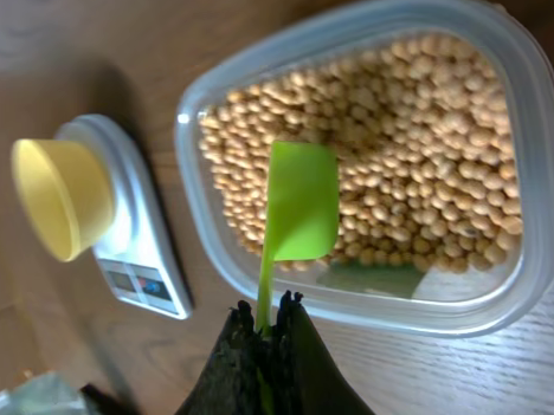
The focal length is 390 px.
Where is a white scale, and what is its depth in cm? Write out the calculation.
Pixel: (134, 248)
Opposite edges: (90, 114), (153, 310)
Apparent span = sqrt((153 - 90)^2 + (310 - 114)^2) = 206 px
True span ≈ 21.8 cm
Distance from the camera = focal length * true span / apparent span = 390 * 21.8 / 206 = 41.3 cm
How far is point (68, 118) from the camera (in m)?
0.464
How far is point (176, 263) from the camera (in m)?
0.389
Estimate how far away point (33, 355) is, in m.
1.046
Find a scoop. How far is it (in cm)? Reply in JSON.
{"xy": [302, 182], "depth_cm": 12.0}
